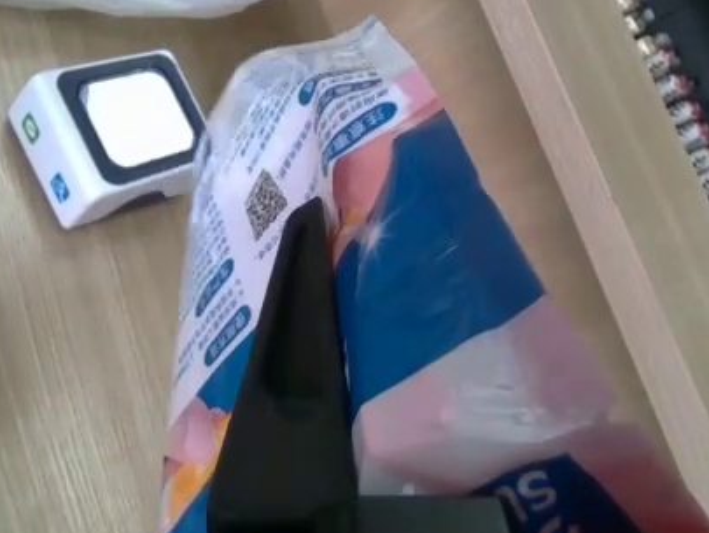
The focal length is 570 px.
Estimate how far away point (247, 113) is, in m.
0.148
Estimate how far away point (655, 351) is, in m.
0.295
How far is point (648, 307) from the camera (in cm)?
29.5
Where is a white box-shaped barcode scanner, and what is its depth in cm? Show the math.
Location: (105, 116)
Edges: (28, 158), (197, 106)
Apparent size = √((197 - 28)² + (158 - 106)²) = 177 px
True size ≈ 11.7 cm
Distance = focal length · true size / apparent size = 570 · 11.7 / 177 = 37.7 cm
